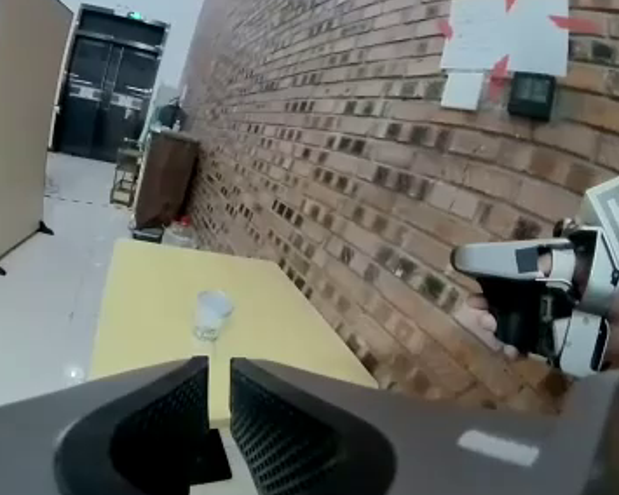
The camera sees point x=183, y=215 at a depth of 88 in.
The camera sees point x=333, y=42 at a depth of 36 in.
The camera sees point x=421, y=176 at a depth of 25 in.
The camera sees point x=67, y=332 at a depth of 36 in.
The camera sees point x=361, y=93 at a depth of 31 in.
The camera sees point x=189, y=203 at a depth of 89 in.
